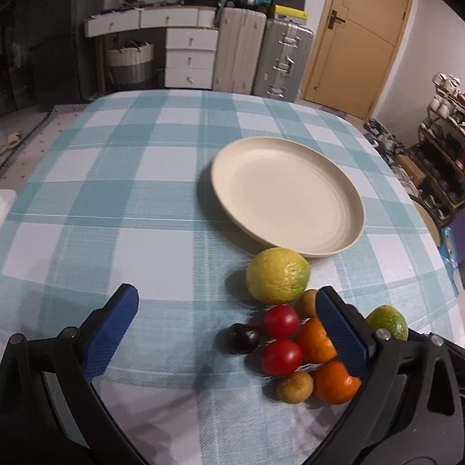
the dark plum observed depth (millimetres)	169
the yellow-green citrus span across (millimetres)	60
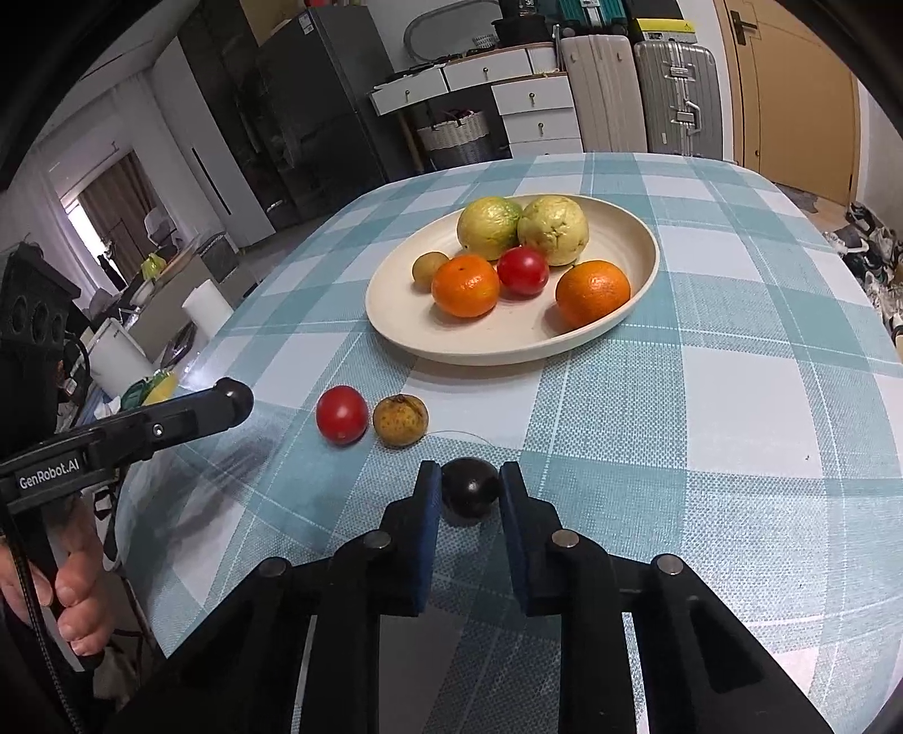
the cream plate observed depth (millimetres)	165
the brown fruit span across (millimetres)	28
